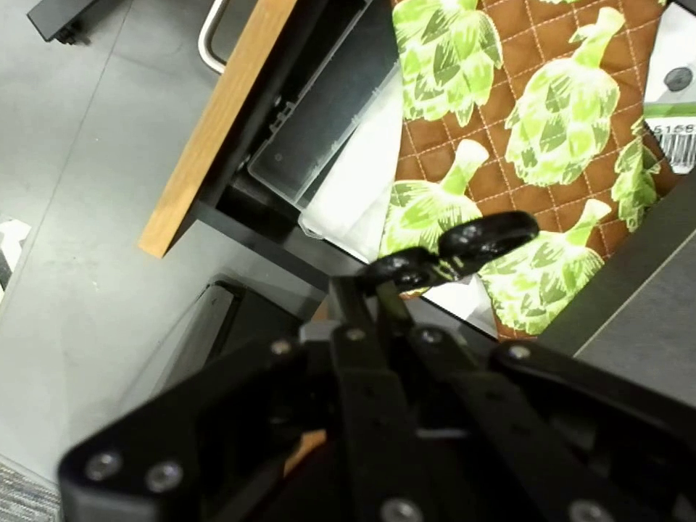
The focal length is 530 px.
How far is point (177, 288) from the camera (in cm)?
128.0
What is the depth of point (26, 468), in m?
1.54
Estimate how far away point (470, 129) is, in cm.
32.5
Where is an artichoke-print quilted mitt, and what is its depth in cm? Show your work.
Location: (502, 151)
Endpoints: (396, 169), (668, 169)
Size in the image = 668 - 396 = 272 px
Actual size: about 17.8 cm
Distance from the camera = focal length * actual size / size in the image = 530 * 17.8 / 272 = 34.7 cm
